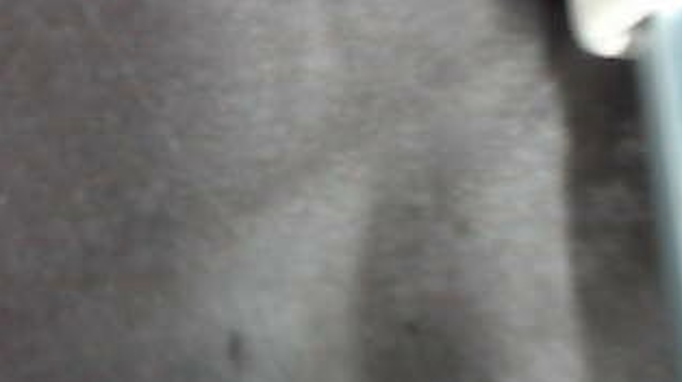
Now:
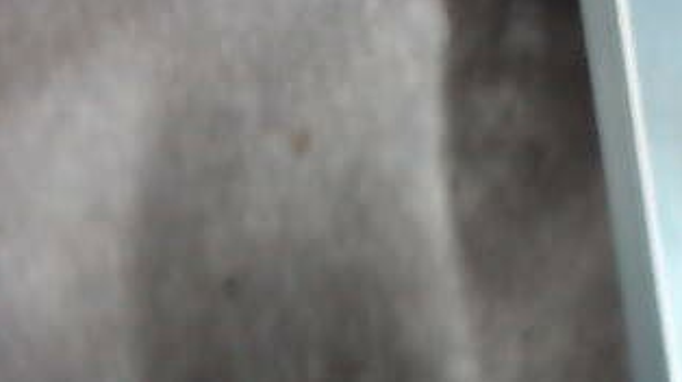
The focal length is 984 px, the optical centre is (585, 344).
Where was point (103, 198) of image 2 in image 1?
[329, 266]
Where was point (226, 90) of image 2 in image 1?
[412, 193]
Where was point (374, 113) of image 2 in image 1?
[515, 207]
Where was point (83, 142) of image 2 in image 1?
[319, 229]
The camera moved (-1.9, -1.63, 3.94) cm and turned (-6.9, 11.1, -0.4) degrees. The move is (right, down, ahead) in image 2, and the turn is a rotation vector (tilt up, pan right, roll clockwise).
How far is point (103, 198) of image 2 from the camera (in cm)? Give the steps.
Match in image 1: (329, 266)
Lens distortion: small
With the camera's turn undone = (329, 266) rotated by (6.9, -11.1, 0.4) degrees = (106, 131)
Shift in y = 131 - 198 = -67 px
Pixels from centre = 131 - 344 = -213 px
Depth = (focal length · move down - pixels from centre · move ahead) / shift = (984 · (-1.63) - (-213) · 3.94) / (-67) = (-1603.92 - (-839.22)) / (-67) = -764.7 / (-67) = 11.4 cm
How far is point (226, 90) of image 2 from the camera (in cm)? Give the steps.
Match in image 1: (412, 193)
Lens distortion: small
With the camera's turn undone = (412, 193) rotated by (6.9, -11.1, 0.4) degrees = (199, 54)
Shift in y = 54 - 90 = -36 px
Pixels from centre = 54 - 344 = -290 px
Depth = (focal length · move down - pixels from centre · move ahead) / shift = (984 · (-1.63) - (-290) · 3.94) / (-36) = (-1603.92 - (-1142.6)) / (-36) = -461.32 / (-36) = 12.8 cm
